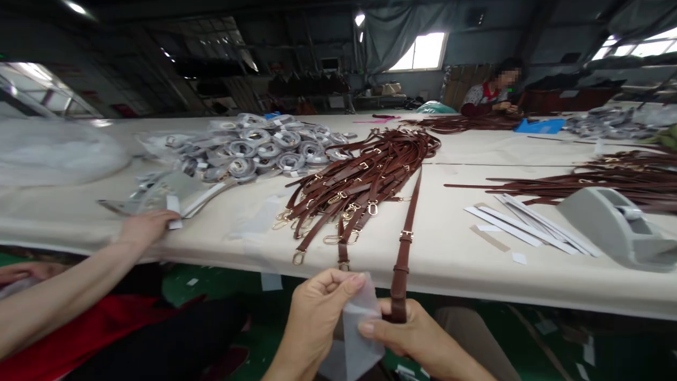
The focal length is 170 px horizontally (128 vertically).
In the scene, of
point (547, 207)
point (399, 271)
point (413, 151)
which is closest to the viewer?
point (399, 271)

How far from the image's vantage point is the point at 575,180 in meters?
0.446

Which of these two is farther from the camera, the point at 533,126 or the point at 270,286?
the point at 533,126

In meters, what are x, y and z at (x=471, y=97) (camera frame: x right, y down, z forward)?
(1.111, -1.047, 1.251)

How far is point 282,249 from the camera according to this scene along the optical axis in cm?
43.0

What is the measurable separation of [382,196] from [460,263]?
0.926ft

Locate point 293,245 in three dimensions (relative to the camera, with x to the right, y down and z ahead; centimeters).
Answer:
(-9.8, 16.7, 42.7)

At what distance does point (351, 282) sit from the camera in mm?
229

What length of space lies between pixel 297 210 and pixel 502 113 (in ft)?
6.054

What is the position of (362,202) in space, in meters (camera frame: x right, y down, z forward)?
(0.069, 0.043, 0.475)

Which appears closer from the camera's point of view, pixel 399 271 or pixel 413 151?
pixel 399 271

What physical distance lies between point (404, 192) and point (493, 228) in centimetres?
26.5

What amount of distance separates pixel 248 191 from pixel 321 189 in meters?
0.267

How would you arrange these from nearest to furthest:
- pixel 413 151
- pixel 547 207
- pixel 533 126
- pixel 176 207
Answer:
1. pixel 547 207
2. pixel 176 207
3. pixel 413 151
4. pixel 533 126

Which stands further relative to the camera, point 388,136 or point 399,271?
point 388,136

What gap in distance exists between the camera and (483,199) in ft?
1.468

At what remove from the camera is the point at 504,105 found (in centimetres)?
112.4

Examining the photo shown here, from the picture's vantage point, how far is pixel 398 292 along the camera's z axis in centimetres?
22.7

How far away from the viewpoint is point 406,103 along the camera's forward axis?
490.7 cm

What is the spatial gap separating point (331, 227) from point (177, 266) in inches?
54.52

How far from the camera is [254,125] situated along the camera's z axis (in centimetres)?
74.1

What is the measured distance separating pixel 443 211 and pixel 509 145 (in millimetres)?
754

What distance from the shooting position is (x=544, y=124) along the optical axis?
2.619ft
